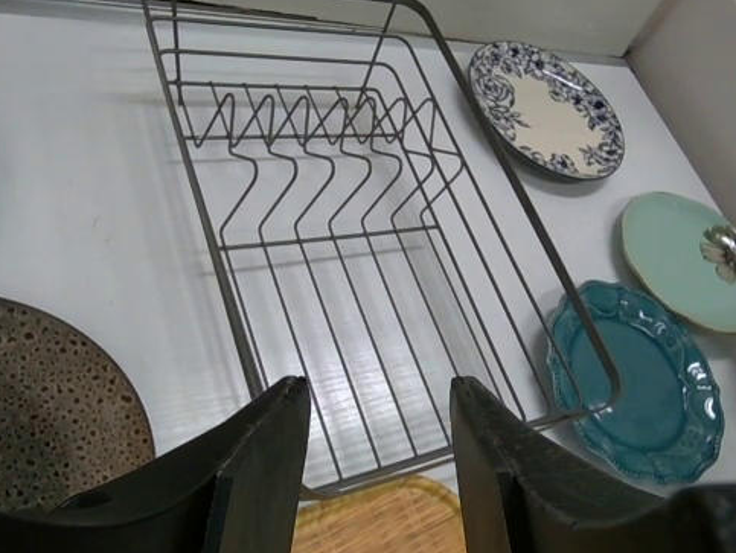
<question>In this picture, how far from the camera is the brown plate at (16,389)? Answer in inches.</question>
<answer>Approximately 15 in</answer>
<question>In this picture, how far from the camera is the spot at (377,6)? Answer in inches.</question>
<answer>Approximately 28 in</answer>
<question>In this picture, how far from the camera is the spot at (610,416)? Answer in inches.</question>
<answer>Approximately 20 in</answer>
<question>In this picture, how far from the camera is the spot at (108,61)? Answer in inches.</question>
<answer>Approximately 21 in</answer>
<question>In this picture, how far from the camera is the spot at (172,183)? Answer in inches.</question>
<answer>Approximately 20 in</answer>
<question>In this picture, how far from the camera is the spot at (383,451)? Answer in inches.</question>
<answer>Approximately 17 in</answer>
